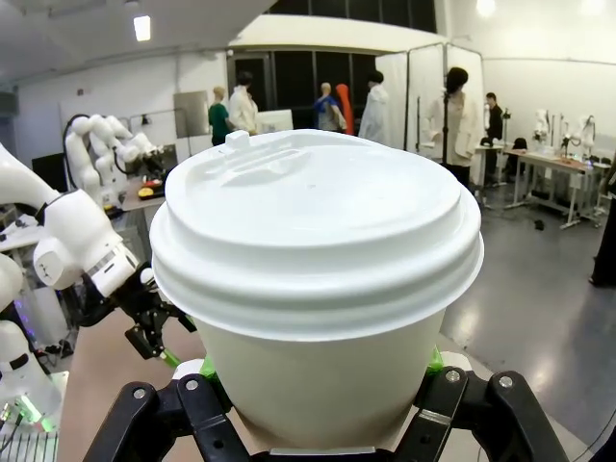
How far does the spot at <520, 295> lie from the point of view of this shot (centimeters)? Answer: 244.9 centimeters
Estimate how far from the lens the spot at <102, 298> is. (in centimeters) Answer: 48.8 centimeters
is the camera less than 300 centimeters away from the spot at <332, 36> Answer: no
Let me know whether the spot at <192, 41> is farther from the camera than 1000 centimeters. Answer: no
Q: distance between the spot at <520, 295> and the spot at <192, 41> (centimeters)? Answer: 596.4 centimeters
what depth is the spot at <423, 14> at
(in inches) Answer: 252.9 inches
